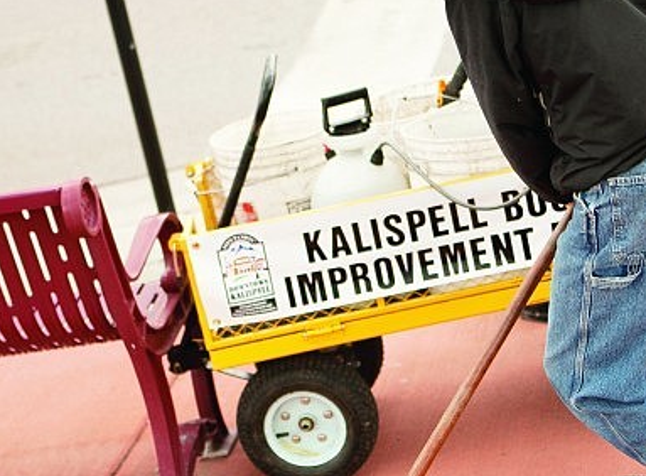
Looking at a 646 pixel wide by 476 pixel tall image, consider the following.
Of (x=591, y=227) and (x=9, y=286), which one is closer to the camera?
(x=591, y=227)

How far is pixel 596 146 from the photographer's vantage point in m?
3.22

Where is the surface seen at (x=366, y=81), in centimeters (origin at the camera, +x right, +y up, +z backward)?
(23, 82, -832)

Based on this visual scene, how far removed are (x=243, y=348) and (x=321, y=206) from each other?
0.45m

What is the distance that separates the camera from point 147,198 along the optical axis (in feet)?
24.2

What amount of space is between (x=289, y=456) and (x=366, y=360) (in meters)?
0.57

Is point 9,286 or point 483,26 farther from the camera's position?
point 9,286

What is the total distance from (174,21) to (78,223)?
6.23 m

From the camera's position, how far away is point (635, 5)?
3183 mm

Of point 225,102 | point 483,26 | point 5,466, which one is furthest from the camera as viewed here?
point 225,102

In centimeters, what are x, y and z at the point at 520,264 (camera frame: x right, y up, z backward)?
(54, -7, -430)

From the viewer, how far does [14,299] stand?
4513 mm

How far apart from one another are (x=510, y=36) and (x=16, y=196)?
171 cm

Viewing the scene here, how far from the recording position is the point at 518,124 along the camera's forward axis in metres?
3.32

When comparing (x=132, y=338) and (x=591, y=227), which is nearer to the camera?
(x=591, y=227)

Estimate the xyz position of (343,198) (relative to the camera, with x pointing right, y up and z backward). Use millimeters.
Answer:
(57, 111, -4418)

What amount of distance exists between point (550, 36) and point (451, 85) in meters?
1.56

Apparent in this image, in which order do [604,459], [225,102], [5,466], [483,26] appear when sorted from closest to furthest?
[483,26]
[604,459]
[5,466]
[225,102]

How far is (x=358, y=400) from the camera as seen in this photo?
4.41 m

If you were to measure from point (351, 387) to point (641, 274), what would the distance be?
1279 mm

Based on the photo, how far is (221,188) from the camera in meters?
4.72

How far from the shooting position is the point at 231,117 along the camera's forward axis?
8.41 meters

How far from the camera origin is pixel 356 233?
14.1 ft
